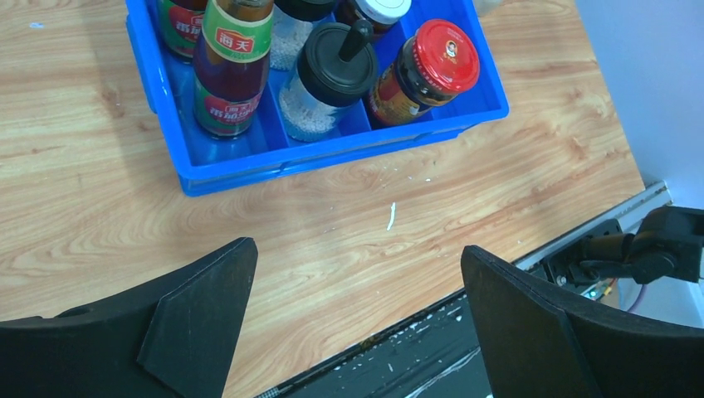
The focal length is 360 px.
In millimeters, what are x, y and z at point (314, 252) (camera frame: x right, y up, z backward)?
(-44, -50, -360)

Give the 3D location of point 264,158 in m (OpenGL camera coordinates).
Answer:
(-0.070, 0.033, -0.269)

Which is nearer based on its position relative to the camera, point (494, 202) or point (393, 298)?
point (393, 298)

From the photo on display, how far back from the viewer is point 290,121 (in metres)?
0.339

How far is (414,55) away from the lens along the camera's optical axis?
28.5 centimetres

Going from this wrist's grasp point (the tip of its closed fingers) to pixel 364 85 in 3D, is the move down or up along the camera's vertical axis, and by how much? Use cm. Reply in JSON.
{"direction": "up", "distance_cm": 11.1}

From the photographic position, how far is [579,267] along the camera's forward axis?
0.515 m

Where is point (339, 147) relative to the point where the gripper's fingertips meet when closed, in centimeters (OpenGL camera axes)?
(-1.4, 6.4, -14.7)

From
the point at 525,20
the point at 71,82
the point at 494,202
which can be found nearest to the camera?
the point at 71,82

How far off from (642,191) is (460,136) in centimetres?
43.7

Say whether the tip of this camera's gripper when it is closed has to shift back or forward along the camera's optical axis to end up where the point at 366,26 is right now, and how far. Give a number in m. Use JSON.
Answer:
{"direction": "forward", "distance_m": 0.095}

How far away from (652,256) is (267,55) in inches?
19.00

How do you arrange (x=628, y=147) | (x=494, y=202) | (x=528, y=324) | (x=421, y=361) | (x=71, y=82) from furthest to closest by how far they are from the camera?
(x=628, y=147) > (x=494, y=202) > (x=421, y=361) > (x=71, y=82) > (x=528, y=324)

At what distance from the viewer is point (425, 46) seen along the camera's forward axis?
28.4 centimetres

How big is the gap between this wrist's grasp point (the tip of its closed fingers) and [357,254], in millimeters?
234

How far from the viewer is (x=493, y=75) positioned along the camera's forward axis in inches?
15.81

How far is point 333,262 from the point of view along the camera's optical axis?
0.367 metres

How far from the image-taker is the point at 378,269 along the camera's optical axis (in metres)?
0.388

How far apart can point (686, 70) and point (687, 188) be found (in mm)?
217

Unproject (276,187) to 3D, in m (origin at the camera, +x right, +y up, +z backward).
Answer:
(-0.081, 0.015, -0.356)

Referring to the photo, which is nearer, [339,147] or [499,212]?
[339,147]

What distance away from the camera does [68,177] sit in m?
0.283

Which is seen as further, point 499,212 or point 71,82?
point 499,212

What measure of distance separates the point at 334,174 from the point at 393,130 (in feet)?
0.303

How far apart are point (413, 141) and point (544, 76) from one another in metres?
0.327

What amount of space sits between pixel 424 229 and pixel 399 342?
0.425 feet

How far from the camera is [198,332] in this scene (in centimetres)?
9.9
